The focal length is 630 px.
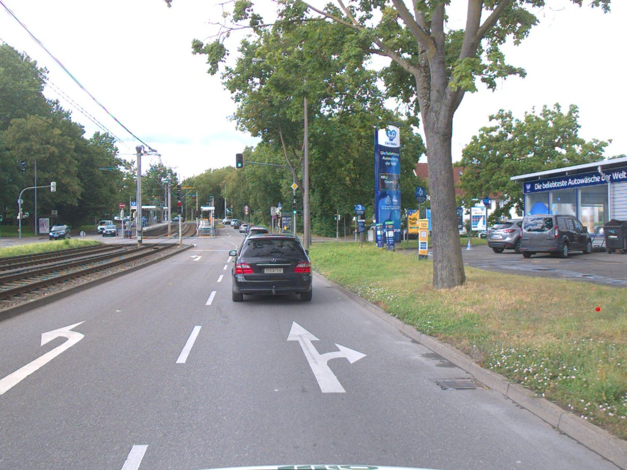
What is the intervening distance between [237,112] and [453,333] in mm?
35346

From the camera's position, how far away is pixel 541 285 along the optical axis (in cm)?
1173

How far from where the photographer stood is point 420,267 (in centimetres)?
1837

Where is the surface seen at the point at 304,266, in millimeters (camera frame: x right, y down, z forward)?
(-190, 610, 13037)

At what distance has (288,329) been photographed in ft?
33.6

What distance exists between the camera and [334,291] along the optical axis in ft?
52.5

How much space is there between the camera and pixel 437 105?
42.7 feet

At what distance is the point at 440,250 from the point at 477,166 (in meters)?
41.1

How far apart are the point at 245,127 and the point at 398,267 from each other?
25037 mm

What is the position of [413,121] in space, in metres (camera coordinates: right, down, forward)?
(2.83, -3.07, 17.97)

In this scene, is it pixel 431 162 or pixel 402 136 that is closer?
pixel 431 162

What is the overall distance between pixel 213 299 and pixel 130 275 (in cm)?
698

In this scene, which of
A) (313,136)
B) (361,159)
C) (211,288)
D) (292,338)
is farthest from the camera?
(361,159)

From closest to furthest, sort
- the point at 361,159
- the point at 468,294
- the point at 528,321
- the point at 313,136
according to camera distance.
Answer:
the point at 528,321 → the point at 468,294 → the point at 313,136 → the point at 361,159

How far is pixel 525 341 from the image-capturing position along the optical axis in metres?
7.42

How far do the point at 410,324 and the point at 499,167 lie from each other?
42.1 m

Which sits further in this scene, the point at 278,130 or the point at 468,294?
the point at 278,130

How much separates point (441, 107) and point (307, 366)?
24.1 feet

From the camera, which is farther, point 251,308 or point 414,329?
point 251,308

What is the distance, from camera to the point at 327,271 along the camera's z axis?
68.8 ft

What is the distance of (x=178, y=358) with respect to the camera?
791 cm

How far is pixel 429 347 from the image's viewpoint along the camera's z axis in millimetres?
8683

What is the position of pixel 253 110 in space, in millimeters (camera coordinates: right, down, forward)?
(-3923, -7731, 41135)
